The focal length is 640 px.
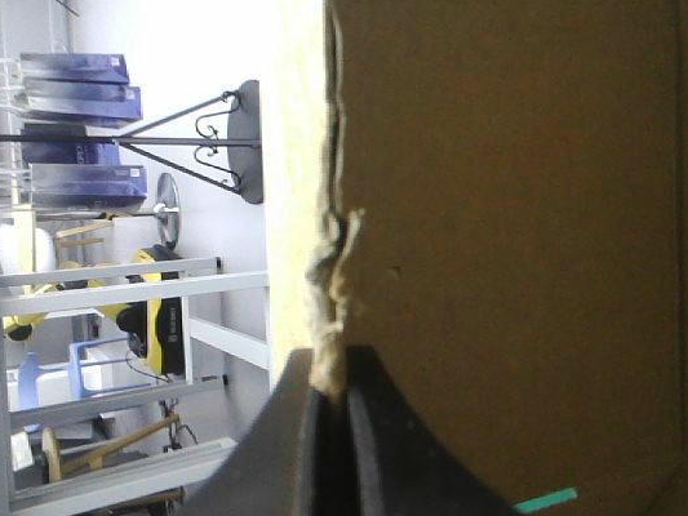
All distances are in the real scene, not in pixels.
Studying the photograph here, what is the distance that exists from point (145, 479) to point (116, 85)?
4.084ft

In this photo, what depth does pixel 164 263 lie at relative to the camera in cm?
289.5

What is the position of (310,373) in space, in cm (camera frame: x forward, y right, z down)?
(10.5, -0.5, 1.9)

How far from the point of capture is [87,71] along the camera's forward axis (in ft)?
6.76

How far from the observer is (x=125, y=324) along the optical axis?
3279mm

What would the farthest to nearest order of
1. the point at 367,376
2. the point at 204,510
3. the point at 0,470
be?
the point at 0,470
the point at 367,376
the point at 204,510

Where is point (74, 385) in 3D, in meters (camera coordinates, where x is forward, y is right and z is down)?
(3.620, -1.518, 0.715)

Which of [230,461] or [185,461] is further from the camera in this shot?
[185,461]

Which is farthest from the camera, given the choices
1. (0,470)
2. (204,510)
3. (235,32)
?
(235,32)

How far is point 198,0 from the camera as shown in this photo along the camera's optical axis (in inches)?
108.74

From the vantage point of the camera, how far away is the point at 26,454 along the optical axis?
3.26m

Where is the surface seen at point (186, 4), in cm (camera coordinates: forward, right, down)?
(287.2, -72.1, -116.4)

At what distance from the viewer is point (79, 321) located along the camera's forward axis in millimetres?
4061

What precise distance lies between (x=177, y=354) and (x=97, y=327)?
1178 mm

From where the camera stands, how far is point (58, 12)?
4.48 metres

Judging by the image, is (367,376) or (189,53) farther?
(189,53)

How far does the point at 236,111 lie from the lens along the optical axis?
2.47 meters

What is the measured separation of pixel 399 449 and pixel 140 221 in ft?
12.79

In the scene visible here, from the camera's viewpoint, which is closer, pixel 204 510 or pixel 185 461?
pixel 204 510

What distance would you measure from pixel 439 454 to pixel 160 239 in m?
3.54

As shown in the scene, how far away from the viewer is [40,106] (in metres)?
2.00

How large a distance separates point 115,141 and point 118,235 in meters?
2.15

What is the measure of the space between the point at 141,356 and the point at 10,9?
8.988 feet
